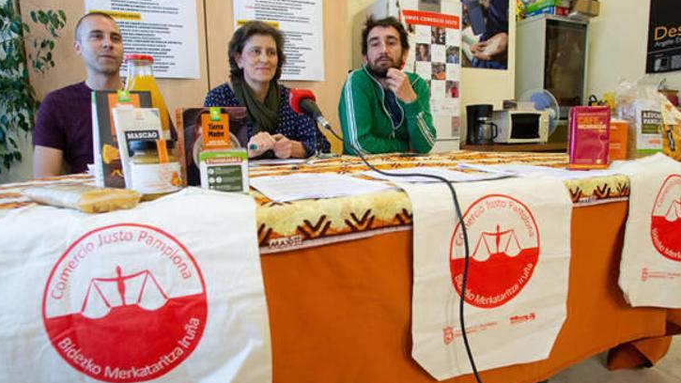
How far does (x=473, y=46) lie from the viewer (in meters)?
3.11

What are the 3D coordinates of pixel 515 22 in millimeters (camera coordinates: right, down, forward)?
(1474, -1423, 3284)

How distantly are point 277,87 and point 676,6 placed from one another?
10.7 ft

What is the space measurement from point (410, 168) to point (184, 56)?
1795 mm

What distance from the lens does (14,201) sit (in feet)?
1.99

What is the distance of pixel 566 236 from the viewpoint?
75 centimetres

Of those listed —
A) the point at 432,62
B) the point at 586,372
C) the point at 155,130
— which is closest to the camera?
the point at 155,130

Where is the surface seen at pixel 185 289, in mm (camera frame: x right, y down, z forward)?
(-184, 116, 462)

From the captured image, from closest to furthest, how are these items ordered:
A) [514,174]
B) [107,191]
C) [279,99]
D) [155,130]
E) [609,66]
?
[107,191] → [155,130] → [514,174] → [279,99] → [609,66]

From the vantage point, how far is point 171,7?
7.07 feet

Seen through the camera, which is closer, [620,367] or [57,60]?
[620,367]

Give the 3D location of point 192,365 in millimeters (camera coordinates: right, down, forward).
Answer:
(-176, 207, 462)

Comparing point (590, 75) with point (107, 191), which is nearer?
point (107, 191)

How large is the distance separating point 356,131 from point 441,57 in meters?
1.48

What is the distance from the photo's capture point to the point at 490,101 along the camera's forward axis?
328 centimetres

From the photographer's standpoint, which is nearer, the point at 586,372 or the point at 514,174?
the point at 514,174

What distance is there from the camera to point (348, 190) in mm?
641

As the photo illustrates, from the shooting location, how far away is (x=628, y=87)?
1040mm

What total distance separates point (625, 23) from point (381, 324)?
400 centimetres

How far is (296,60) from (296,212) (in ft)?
7.03

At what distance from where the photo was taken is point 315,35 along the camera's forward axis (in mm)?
2523

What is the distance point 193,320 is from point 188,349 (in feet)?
0.11

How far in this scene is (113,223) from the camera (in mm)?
448
